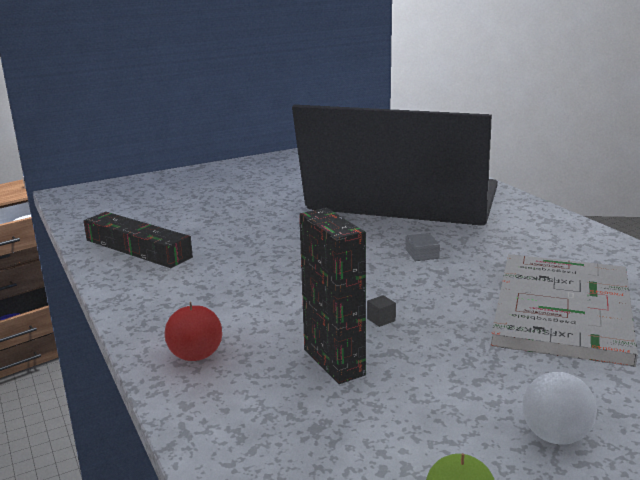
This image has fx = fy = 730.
Of the two, pixel (389,135) and the ball located at (559,408), the one nearest the camera is the ball located at (559,408).
From the look of it, the box located at (139,239) is 1.133 m from the camera.
The distance between the lens and the cube located at (381,310) is 0.930 m.
The block located at (422,247) is at a depth of 1.109 m.
How much farther pixel (130,169) is than pixel (158,236) from the camera: 0.403 m.
